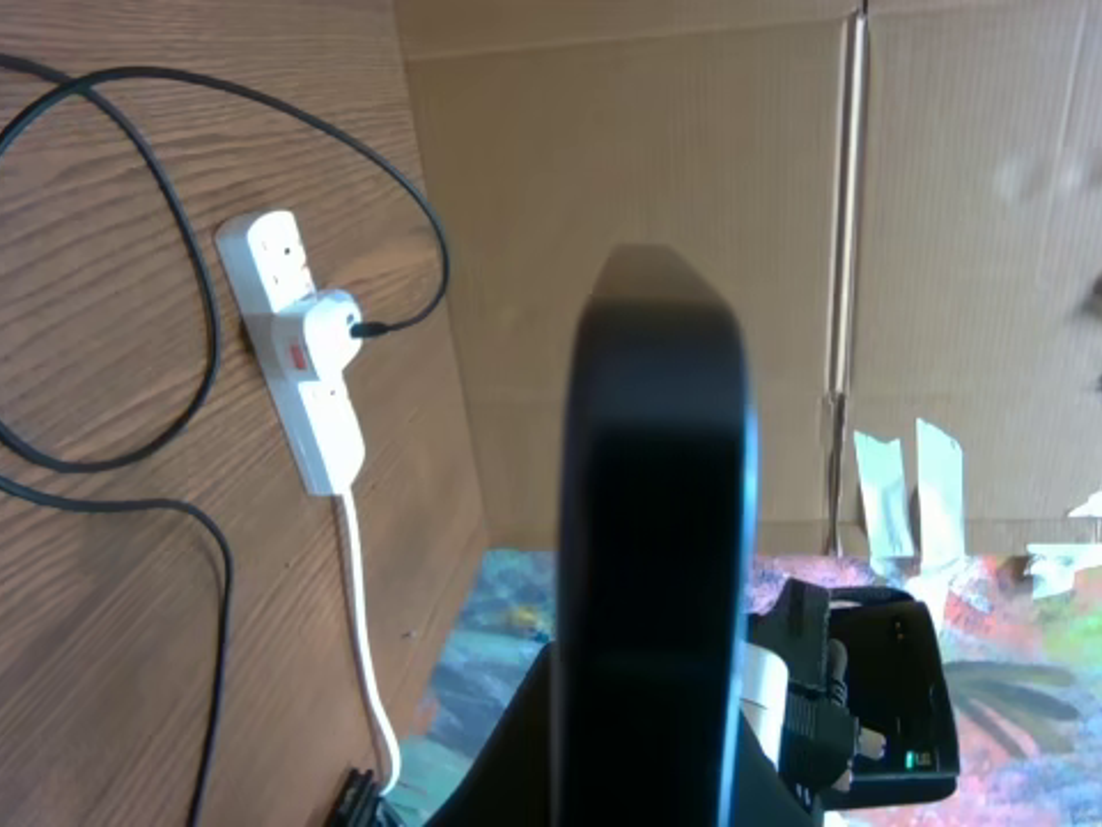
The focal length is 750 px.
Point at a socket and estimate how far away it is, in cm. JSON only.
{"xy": [299, 320], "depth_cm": 46.3}
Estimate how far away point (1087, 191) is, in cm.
70.8
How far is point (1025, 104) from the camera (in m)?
0.683
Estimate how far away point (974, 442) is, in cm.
83.5
